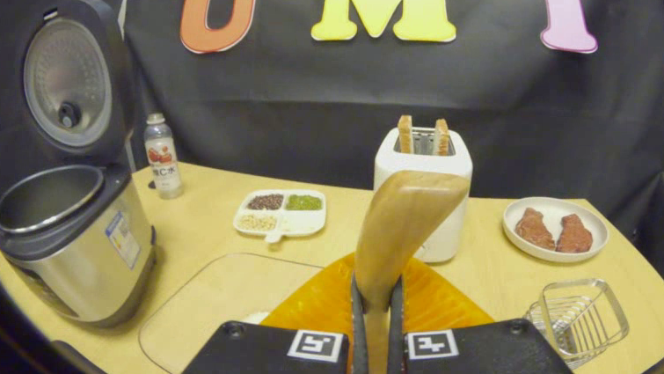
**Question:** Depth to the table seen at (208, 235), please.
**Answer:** It's roughly 17.6 in from the lens.

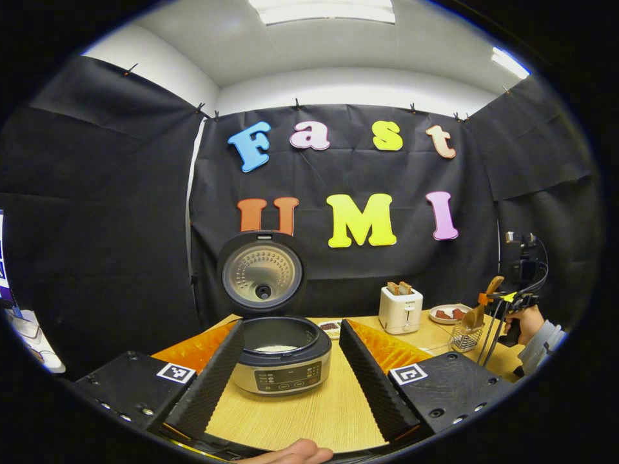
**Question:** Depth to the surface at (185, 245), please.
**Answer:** It's roughly 36.4 in from the lens.

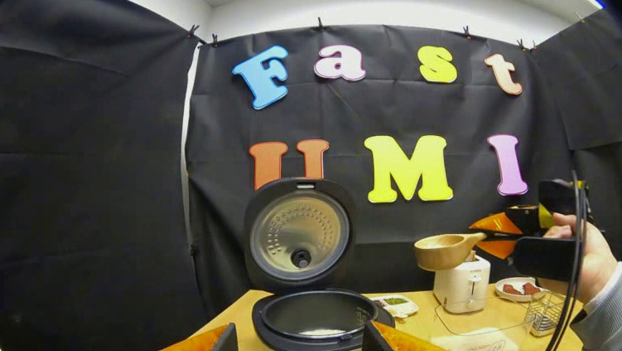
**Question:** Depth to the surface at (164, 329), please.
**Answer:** It's roughly 29.1 in from the lens.

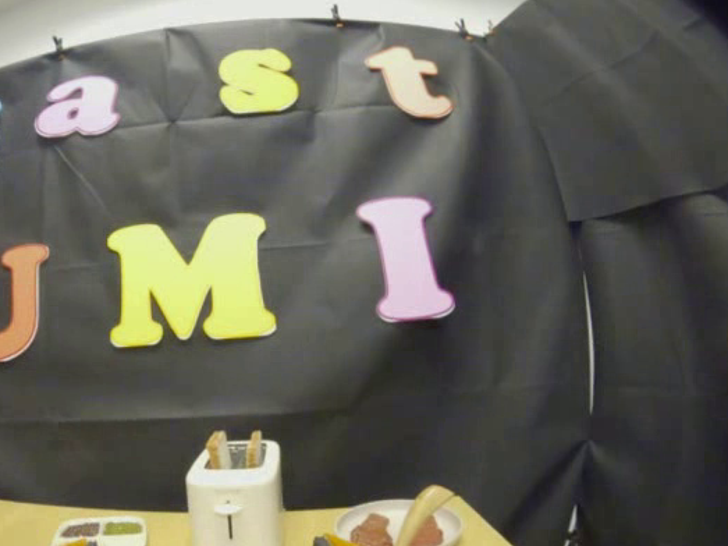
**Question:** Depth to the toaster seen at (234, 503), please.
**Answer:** It's roughly 18.7 in from the lens.

